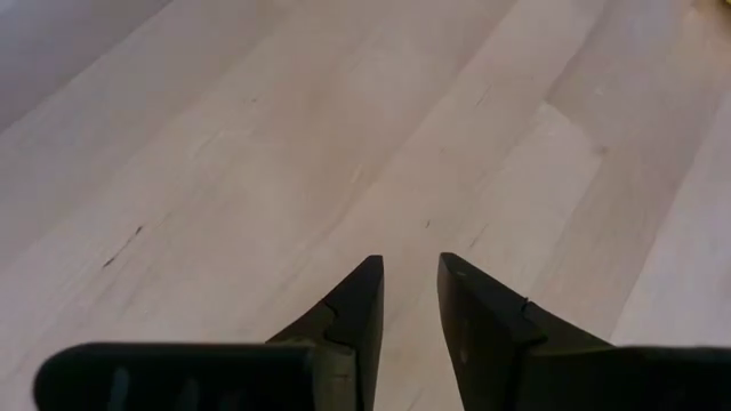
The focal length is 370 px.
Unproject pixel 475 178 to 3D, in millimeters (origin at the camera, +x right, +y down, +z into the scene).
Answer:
(57, -16, 198)

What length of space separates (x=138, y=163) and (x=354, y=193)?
102mm

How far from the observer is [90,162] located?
0.166 m

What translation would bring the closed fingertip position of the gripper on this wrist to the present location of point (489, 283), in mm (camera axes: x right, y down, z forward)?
(17, -2, -26)

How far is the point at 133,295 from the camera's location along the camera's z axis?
15.5 centimetres

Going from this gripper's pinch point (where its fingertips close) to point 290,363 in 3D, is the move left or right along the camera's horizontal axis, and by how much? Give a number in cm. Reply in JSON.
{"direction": "left", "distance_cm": 1.8}

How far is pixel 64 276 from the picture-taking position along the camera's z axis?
15.2cm

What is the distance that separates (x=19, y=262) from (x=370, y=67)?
0.185 meters

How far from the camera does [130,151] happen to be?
17.1 cm

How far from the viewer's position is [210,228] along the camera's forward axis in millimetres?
168

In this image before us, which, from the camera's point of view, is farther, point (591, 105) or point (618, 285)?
point (591, 105)

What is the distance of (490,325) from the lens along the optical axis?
0.214ft

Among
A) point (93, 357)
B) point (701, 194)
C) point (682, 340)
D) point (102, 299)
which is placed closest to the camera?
point (93, 357)

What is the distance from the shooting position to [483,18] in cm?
23.0

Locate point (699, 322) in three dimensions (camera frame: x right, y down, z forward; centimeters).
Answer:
(17.9, 6.2, 19.8)

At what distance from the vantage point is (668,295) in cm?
20.0

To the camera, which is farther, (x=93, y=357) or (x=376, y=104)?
(x=376, y=104)

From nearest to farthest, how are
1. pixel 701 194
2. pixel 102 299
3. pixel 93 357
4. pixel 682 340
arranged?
pixel 93 357, pixel 102 299, pixel 682 340, pixel 701 194

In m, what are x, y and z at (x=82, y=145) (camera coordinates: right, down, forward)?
(-0.131, -0.029, 0.168)

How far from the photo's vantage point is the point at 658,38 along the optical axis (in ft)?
0.830

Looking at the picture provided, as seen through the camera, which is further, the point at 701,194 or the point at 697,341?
the point at 701,194

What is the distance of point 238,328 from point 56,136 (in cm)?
12.1

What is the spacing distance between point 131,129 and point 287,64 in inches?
3.26

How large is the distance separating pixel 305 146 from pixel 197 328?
97 millimetres

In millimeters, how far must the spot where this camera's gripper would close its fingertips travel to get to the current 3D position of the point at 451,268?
21

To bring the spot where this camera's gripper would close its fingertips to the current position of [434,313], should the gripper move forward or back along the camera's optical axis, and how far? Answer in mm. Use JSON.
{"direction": "forward", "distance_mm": 66}

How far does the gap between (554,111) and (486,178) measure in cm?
6.7
